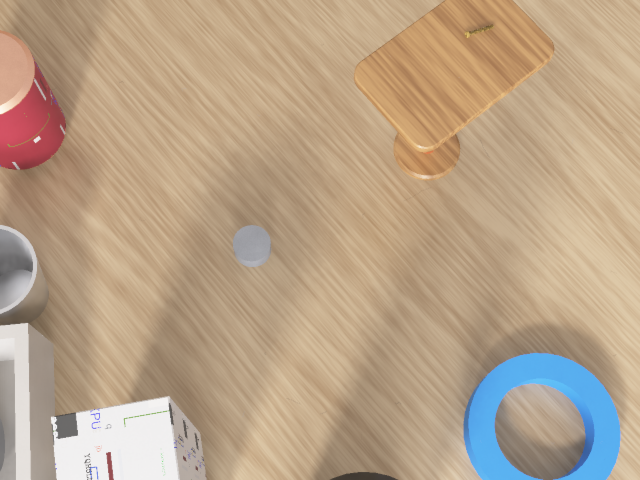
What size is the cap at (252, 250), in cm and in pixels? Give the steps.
Actual size ≈ 3.3 cm
Edge pixels: (252, 225), (252, 266)
Size in pixels = 266 − 225 = 41 px
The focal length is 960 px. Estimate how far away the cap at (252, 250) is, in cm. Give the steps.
Distance from the camera = focal length × actual size ÷ size in pixels = 960 × 3.3 ÷ 41 = 77.3 cm
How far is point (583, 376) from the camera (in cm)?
73.7
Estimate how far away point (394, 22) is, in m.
0.856
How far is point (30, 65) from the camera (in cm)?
71.5
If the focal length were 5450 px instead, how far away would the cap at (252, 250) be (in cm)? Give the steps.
Distance from the camera = focal length × actual size ÷ size in pixels = 5450 × 3.3 ÷ 41 = 438.7 cm
